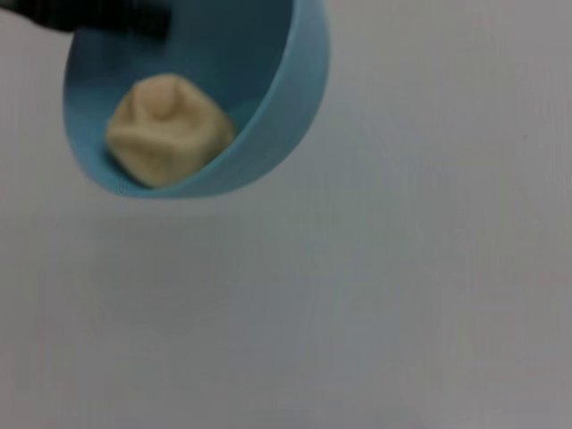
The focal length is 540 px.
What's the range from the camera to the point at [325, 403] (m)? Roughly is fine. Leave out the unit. 0.45
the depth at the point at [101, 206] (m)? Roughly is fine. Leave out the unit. 0.47
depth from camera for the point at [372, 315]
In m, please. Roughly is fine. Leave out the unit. 0.43
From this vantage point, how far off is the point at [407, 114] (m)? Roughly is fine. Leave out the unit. 0.42
